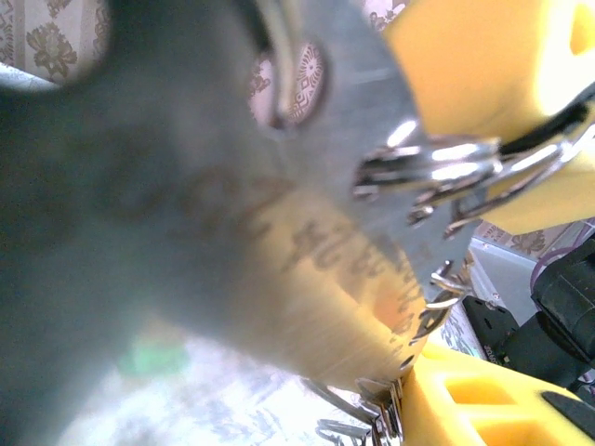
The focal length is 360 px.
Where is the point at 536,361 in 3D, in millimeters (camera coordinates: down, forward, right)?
(134, 347, 229)

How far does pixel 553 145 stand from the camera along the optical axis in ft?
0.128

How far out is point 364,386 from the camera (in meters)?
0.072

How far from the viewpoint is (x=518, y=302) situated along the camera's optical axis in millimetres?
515

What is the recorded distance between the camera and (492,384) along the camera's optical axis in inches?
2.61

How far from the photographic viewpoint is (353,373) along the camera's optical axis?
69 millimetres

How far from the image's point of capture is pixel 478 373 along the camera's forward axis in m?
0.070

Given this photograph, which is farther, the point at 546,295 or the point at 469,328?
the point at 469,328

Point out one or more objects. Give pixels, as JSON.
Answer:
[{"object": "blurred metal key", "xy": [307, 251]}]

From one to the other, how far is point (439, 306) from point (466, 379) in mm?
16

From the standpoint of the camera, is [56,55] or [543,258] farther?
[543,258]

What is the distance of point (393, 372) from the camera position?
6.9cm

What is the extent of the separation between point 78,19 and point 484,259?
2.303ft

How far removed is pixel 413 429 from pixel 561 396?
1.04 inches

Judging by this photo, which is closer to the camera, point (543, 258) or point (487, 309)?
point (487, 309)

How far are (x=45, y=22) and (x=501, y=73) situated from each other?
2.133 feet

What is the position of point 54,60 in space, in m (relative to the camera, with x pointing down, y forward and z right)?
(-0.239, 0.527, -0.362)

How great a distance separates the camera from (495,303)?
472mm
